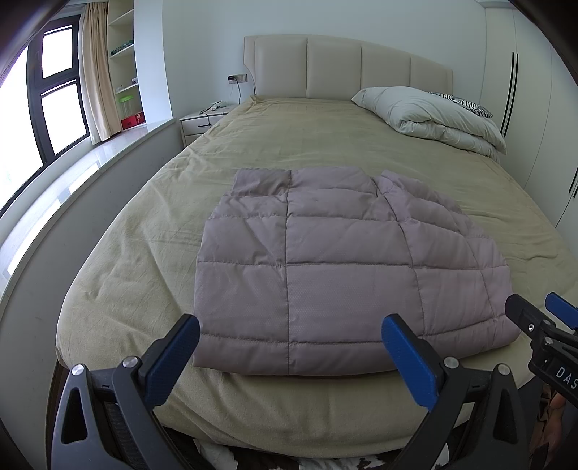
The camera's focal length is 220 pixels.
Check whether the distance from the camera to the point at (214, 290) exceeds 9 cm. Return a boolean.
true
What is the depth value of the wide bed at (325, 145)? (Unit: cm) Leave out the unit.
70.0
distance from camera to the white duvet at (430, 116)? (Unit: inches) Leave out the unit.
31.9
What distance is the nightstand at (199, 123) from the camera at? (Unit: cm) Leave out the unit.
156.0
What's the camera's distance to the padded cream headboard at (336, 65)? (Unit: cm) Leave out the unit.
130.9
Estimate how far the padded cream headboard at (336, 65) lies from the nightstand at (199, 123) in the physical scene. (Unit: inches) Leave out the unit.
49.3
